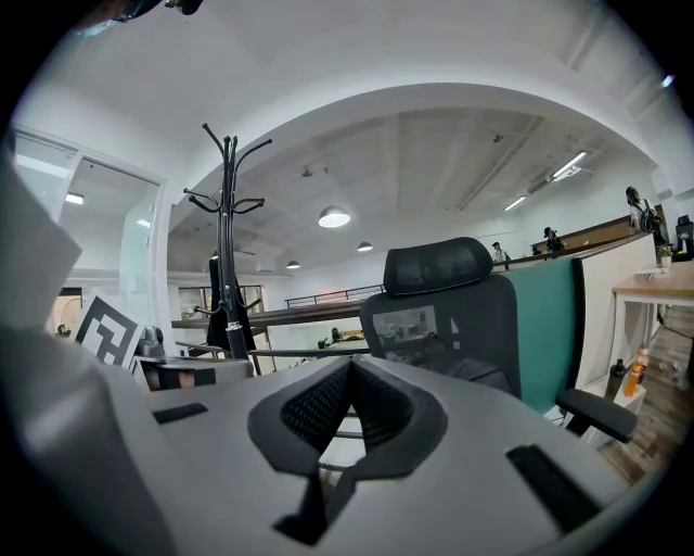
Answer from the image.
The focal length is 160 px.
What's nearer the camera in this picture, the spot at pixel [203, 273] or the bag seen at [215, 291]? the bag seen at [215, 291]
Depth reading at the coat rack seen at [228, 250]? 45.1cm
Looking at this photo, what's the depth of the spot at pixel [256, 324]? 81.7cm
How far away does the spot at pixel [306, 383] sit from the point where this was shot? 7.0cm
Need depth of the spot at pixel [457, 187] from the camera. 384.1cm
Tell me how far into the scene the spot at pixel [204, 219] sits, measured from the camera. 287.7cm
